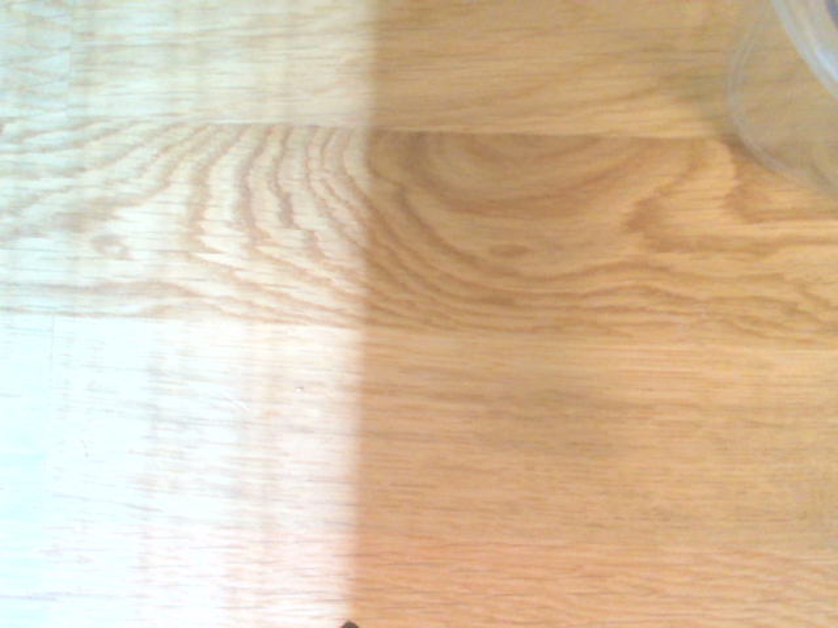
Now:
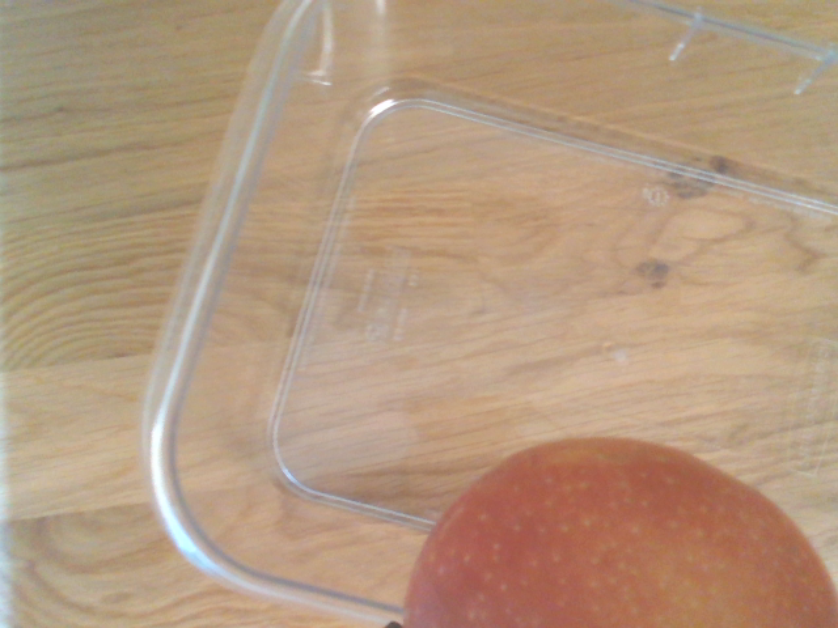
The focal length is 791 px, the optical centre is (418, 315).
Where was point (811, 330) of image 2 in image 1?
out of view
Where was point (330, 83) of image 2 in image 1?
out of view
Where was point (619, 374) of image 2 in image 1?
out of view
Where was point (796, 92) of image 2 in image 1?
out of view
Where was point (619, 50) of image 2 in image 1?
out of view
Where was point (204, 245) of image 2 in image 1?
out of view
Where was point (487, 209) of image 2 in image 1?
out of view
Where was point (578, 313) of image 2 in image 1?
out of view
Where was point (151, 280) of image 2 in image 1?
out of view
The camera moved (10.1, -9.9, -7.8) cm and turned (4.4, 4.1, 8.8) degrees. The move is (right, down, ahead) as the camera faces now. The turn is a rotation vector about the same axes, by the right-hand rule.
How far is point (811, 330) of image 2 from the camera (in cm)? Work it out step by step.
In image 1: out of view, so can't triangulate
Estimated depth ≈ 30.5 cm
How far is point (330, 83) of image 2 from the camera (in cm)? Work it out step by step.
In image 1: out of view, so can't triangulate
Estimated depth ≈ 30.2 cm
